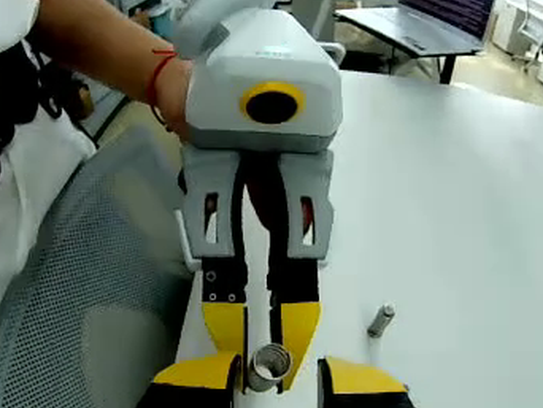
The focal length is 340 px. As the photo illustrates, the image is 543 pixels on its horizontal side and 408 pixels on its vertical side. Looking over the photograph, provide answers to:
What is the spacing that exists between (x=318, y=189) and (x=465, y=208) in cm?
37.7

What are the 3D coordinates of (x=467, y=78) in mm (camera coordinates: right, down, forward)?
(1784, -1131, 2539)

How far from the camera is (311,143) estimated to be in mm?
168

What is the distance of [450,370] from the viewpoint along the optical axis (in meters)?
0.288

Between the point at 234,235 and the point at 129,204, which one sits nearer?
the point at 234,235

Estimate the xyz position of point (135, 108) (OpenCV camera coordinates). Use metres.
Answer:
(-0.856, -0.598, 1.945)

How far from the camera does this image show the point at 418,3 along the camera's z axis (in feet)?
2.636

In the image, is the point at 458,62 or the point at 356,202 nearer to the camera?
the point at 356,202

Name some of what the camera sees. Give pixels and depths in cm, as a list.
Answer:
- spring [265, 367]: 13.5 cm

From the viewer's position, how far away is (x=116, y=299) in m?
0.305

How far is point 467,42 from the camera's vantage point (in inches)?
27.46

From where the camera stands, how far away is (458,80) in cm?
248.7

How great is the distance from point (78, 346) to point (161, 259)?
14.8 centimetres

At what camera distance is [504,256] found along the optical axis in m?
0.384

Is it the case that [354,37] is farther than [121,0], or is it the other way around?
[354,37]

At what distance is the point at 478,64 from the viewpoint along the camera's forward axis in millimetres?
2827

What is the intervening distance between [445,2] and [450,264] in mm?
752

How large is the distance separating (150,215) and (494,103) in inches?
31.88
